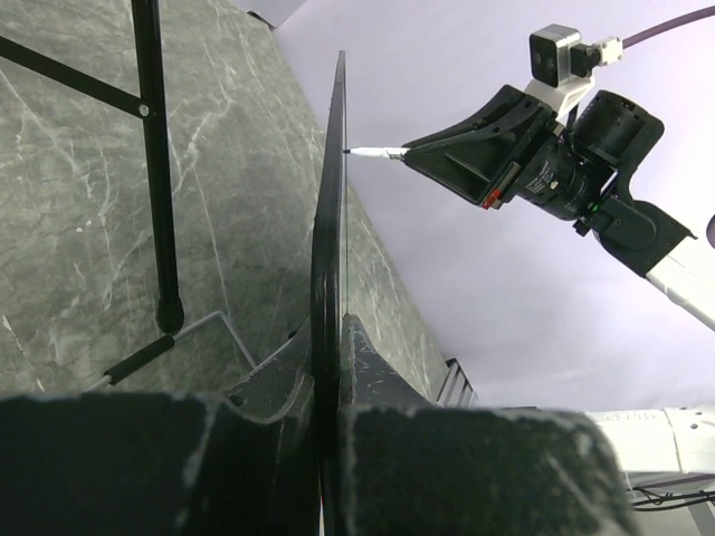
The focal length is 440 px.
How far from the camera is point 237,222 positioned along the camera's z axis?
0.458 metres

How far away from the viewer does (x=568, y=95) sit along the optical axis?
14.59 inches

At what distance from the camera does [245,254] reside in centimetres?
44.6

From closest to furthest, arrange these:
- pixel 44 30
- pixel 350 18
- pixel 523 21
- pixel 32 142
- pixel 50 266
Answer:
pixel 50 266, pixel 32 142, pixel 44 30, pixel 523 21, pixel 350 18

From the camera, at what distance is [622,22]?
62.0 cm

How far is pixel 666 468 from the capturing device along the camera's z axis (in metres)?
0.432

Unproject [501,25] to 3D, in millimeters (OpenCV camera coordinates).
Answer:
(227, -384, 676)

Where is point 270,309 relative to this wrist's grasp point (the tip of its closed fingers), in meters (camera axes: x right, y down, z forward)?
(-0.080, 0.022, 0.292)

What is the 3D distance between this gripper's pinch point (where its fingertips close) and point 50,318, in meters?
0.214

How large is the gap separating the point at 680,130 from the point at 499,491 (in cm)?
76.8

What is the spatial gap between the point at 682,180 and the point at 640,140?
0.320 m

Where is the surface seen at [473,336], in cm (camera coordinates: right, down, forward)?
(21.4, 12.0, 79.7)

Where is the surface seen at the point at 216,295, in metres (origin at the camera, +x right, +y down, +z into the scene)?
(-0.124, 0.022, 0.388)

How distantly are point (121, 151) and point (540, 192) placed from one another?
37.8 centimetres

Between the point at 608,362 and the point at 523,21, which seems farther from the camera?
the point at 608,362

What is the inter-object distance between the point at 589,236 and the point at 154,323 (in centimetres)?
64.4

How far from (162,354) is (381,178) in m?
0.564

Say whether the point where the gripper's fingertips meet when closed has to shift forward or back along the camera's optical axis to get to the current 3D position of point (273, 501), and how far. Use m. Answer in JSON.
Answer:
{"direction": "back", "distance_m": 0.092}

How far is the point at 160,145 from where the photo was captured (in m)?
0.256

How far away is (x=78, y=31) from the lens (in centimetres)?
38.4

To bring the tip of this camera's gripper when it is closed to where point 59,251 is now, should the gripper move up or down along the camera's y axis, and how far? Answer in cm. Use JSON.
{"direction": "up", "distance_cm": 3.0}

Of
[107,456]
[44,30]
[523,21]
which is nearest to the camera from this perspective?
[107,456]

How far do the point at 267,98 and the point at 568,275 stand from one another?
55.1cm

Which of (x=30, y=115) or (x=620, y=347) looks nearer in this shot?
(x=30, y=115)

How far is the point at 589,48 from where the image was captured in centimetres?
34.3

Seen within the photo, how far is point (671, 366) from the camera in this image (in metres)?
0.687

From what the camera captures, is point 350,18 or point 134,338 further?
point 350,18
